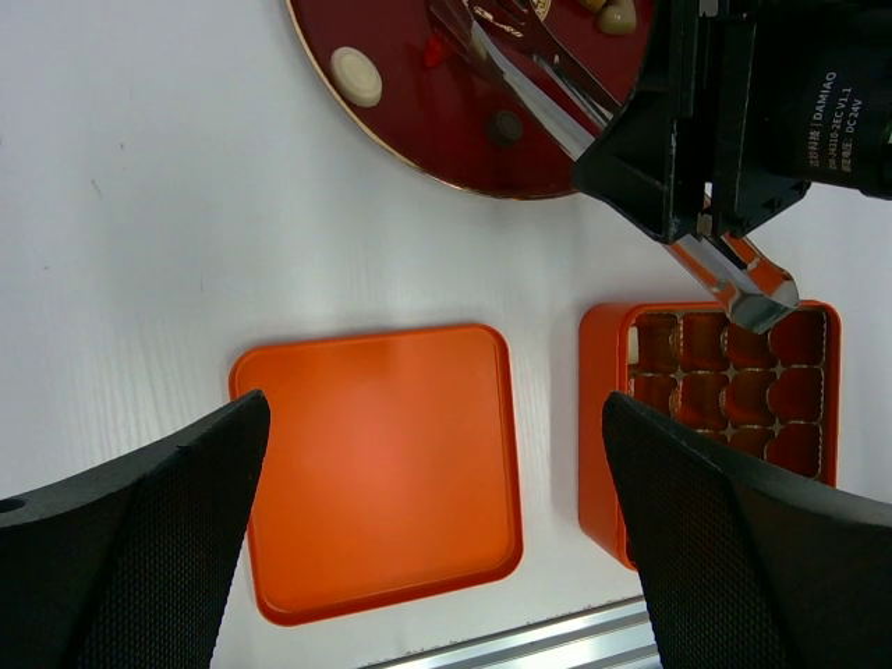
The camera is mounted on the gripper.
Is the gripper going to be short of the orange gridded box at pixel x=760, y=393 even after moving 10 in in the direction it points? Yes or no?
No.
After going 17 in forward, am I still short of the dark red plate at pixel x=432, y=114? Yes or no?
No.
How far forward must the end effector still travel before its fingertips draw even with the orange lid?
2.9 in.
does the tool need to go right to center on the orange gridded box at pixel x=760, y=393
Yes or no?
Yes.
